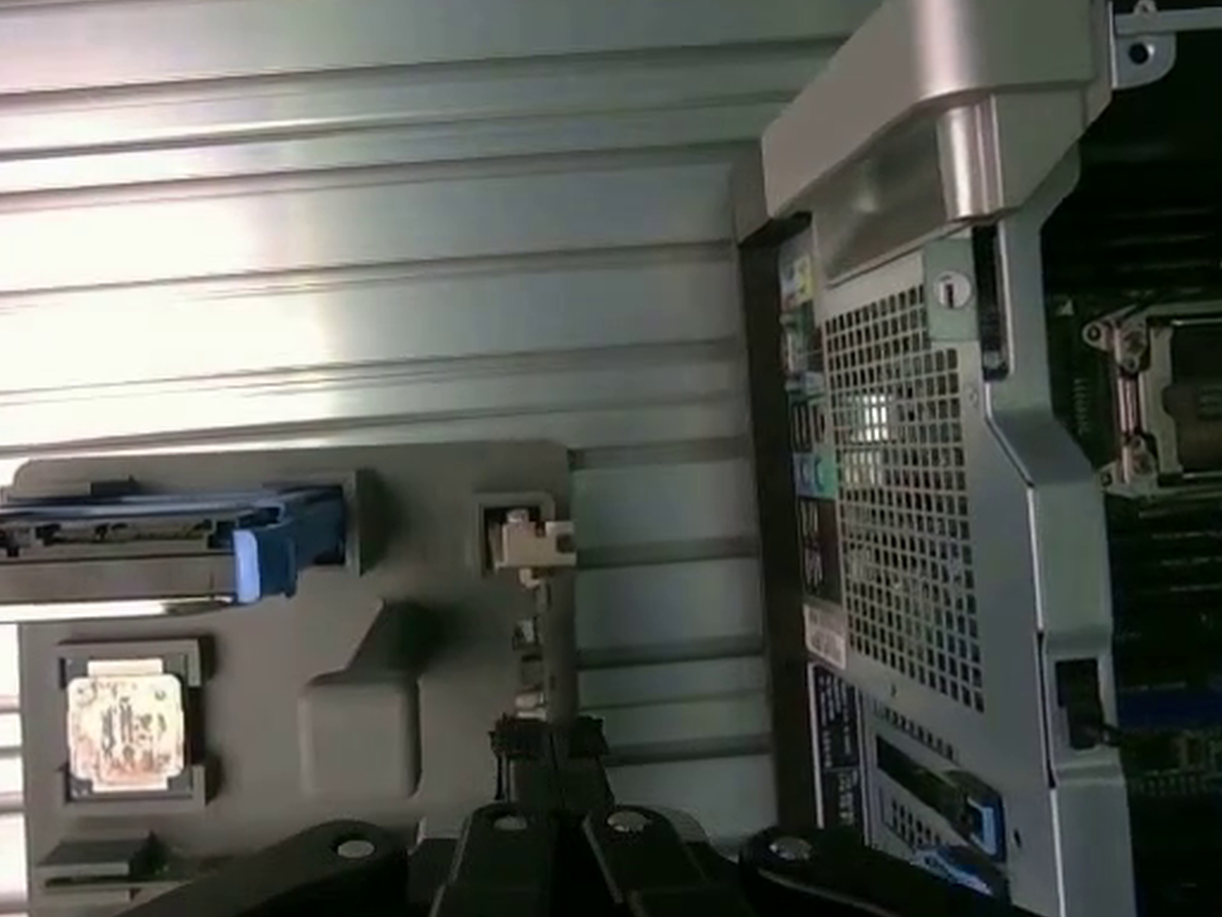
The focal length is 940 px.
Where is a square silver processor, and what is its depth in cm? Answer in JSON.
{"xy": [127, 741], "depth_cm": 34.8}
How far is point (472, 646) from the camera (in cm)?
36.2
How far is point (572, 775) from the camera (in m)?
0.13
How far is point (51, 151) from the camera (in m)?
0.37
